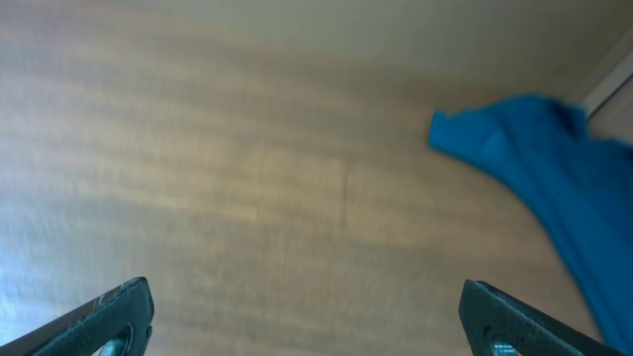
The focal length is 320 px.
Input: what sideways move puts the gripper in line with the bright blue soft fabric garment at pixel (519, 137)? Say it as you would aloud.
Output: right twenty-seven centimetres
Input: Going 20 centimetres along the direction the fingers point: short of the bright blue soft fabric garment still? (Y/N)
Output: Y
